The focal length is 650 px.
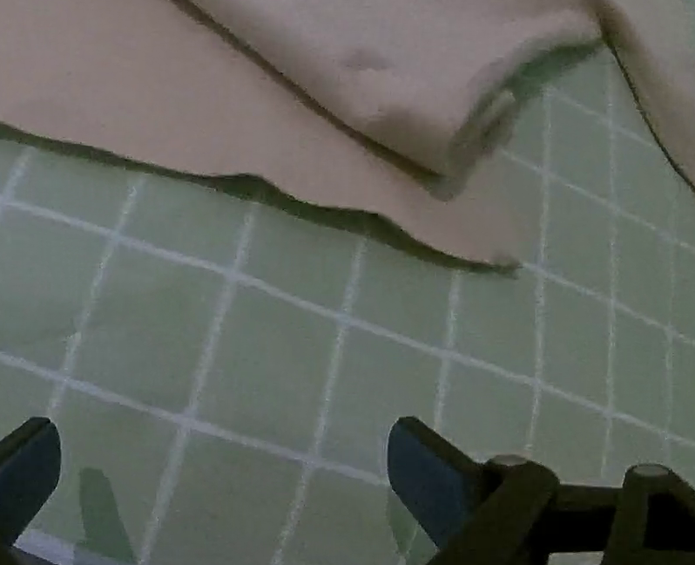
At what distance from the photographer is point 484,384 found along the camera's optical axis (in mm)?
216

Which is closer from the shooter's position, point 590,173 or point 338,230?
point 338,230

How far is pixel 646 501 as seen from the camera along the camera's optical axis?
3.43 inches

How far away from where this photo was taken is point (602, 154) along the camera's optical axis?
0.271 metres

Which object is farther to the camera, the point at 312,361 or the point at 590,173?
the point at 590,173

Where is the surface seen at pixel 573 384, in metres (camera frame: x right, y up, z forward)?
(0.085, -0.037, 0.229)

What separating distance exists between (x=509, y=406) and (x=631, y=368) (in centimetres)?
6.4

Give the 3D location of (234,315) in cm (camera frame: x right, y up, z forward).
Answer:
(-3.4, -1.0, 19.3)

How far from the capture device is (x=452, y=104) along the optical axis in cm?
24.1

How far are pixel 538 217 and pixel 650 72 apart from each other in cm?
13.6

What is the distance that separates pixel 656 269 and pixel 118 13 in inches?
9.53

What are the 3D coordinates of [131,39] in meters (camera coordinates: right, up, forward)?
(-0.074, 0.087, 0.209)

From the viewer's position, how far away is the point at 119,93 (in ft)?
0.658

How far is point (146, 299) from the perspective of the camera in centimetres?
18.5

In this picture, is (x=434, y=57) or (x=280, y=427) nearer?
(x=280, y=427)

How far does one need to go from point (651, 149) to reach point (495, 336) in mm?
141

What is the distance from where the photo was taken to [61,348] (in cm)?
17.2

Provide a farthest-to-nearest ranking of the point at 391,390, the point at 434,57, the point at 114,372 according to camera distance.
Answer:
the point at 434,57, the point at 391,390, the point at 114,372

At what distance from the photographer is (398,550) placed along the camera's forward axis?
188 millimetres

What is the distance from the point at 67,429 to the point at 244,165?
0.101 meters

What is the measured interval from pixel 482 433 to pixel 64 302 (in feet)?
0.460

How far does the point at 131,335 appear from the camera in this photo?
18.1 centimetres

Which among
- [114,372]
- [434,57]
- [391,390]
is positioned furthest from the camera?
[434,57]
